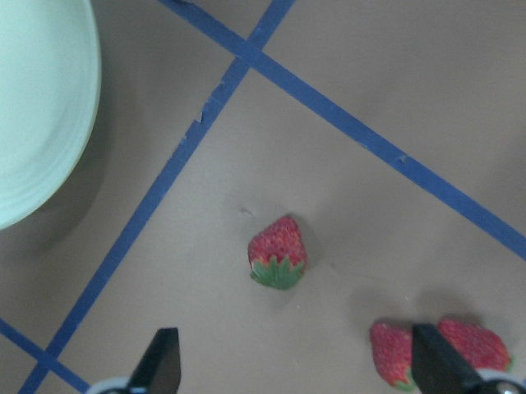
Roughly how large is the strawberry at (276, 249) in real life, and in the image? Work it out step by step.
Actual span ≈ 3.4 cm
Edges: (273, 223), (281, 289)
Apparent span = √((281 − 273)² + (289 − 223)²) = 66 px
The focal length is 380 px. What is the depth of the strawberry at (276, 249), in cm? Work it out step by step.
Depth = focal length × actual span / apparent span = 380 × 3.4 / 66 = 19.6 cm
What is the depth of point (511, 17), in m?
0.186
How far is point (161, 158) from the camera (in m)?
0.218
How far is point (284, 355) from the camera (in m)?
0.228
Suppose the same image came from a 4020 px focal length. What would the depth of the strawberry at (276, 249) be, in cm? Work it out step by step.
Depth = focal length × actual span / apparent span = 4020 × 3.4 / 66 = 207.1 cm
